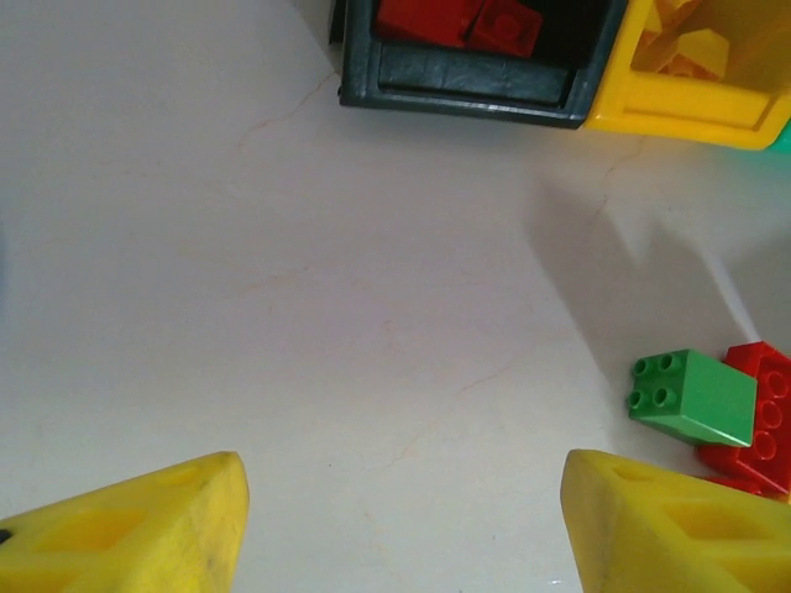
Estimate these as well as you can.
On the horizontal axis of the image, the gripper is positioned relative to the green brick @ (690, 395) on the left.
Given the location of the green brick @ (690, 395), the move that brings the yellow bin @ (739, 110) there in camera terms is 5 cm to the left, 14 cm down and 4 cm back.
